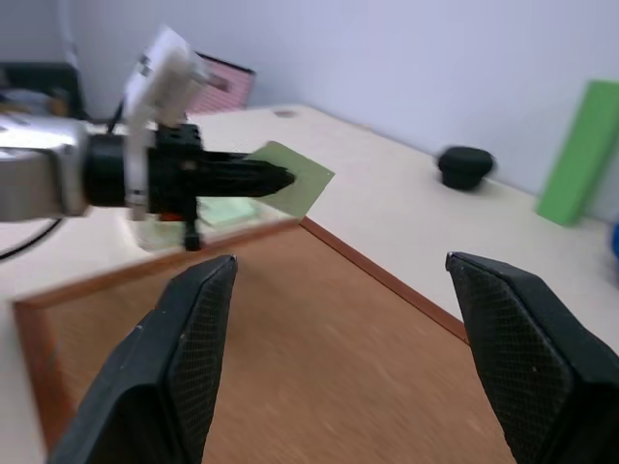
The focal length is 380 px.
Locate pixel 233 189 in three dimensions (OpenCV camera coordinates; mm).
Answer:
(-51, -31, 276)

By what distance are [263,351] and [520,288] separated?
0.225 meters

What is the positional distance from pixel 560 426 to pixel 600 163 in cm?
56.1

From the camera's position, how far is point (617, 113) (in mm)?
458

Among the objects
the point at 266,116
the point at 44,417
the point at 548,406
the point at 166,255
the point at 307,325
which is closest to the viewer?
the point at 548,406

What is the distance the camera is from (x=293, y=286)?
340 mm

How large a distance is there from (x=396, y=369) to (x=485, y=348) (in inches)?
8.00

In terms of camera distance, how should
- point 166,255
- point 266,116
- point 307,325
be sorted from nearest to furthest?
point 307,325
point 166,255
point 266,116

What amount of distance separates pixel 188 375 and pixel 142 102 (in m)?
0.196

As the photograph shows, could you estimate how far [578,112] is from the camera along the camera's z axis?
0.489 meters

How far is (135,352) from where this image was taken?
6.2 cm

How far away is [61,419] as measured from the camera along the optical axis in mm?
222

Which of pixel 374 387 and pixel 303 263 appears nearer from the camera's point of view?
pixel 374 387

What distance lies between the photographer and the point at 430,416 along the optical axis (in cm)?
24.1

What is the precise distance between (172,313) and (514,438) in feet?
0.225

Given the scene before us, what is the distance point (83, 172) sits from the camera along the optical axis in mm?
234

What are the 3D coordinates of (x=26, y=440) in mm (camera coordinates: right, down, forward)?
(-155, 116, 211)

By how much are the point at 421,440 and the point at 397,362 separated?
0.059 metres

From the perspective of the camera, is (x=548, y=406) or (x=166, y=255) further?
(x=166, y=255)

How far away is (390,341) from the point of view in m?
0.294

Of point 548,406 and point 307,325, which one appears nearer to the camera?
point 548,406

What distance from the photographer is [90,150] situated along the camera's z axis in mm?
236

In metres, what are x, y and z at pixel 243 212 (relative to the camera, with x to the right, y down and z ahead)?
(-0.074, -0.025, 0.461)
